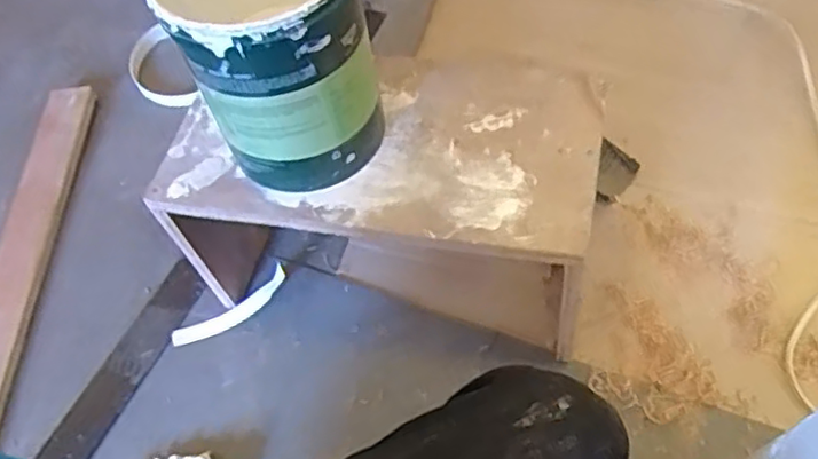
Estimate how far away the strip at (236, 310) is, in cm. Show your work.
Edges: (173, 346), (285, 270)
Real size ≈ 17.2 cm
Size in pixels = √((285 - 173)² + (346 - 270)²) = 135 px
Focal length ≈ 730 px
Distance = focal length × real size / size in pixels = 730 × 17.2 / 135 = 93.0 cm
